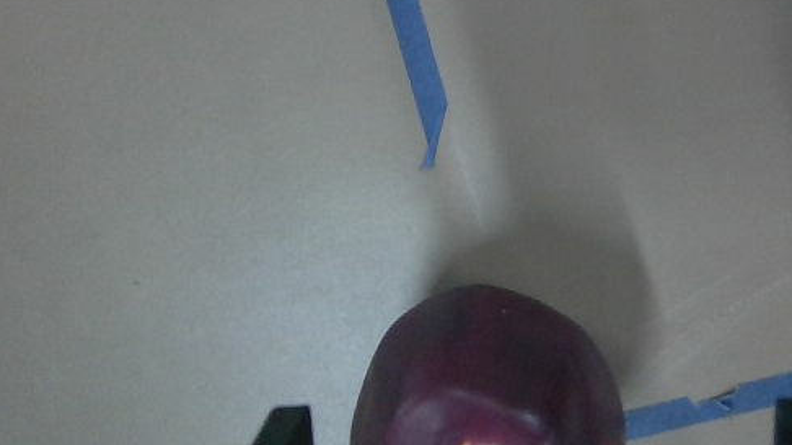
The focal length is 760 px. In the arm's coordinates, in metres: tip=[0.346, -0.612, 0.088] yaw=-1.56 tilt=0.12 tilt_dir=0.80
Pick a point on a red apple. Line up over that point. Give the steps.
Red apple: pixel (488, 421)
Where the gripper would land: (540, 370)
Offset right in the picture ≈ -0.013 m
Offset up in the picture ≈ -0.011 m
Picture right, in the arm's axes = (cos(yaw), sin(yaw)) = (cos(-1.56), sin(-1.56)) = (0.011, -1.000)
Picture up, in the arm's axes = (-sin(yaw), cos(yaw)) = (1.000, 0.011)
Move = offset right · picture right + offset up · picture up = -0.013 · (0.011, -1.000) + (-0.011) · (1.000, 0.011) = (-0.011, 0.013) m
Goal = tip + move = (0.346, -0.612) + (-0.011, 0.013) = (0.335, -0.599) m
Length of the move = √((-0.011)² + 0.013²) = 0.017 m
Lined up to begin with (within 0.02 m)? 0.017 < 0.02, so yes
